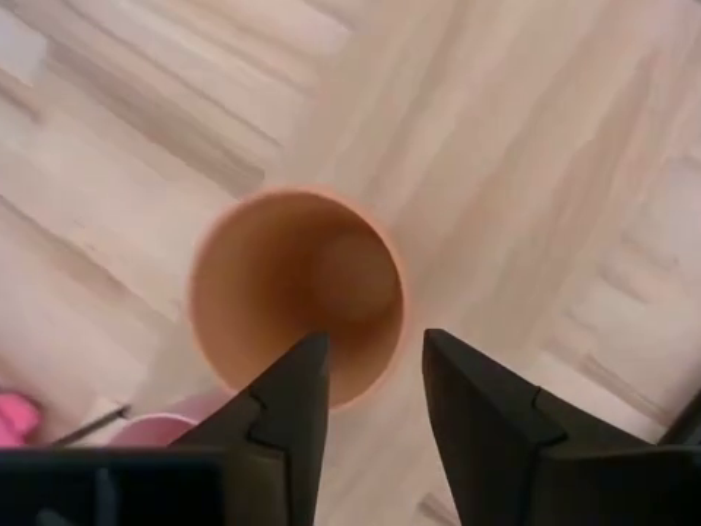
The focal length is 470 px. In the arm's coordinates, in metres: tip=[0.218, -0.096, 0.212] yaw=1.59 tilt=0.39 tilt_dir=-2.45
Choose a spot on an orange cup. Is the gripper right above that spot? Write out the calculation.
Orange cup: pixel (327, 285)
Going straight down, the gripper lands at: (429, 281)
Offset right in the picture ≈ -0.061 m
Offset up in the picture ≈ -0.004 m
Picture right, in the arm's axes = (cos(yaw), sin(yaw)) = (cos(1.59), sin(1.59)) = (-0.019, 1.000)
Picture up, in the arm's axes = (-sin(yaw), cos(yaw)) = (-1.000, -0.019)
Move = offset right × picture right + offset up × picture up = -0.061 × (-0.019, 1.000) + (-0.004) × (-1.000, -0.019) = (0.005, -0.061) m
Goal = tip + move = (0.218, -0.096) + (0.005, -0.061) = (0.223, -0.157) m
Distance to move = √(0.005² + (-0.061)²) = 0.061 m
Lined up (within 0.02 m)? 0.061 ≥ 0.02, so no
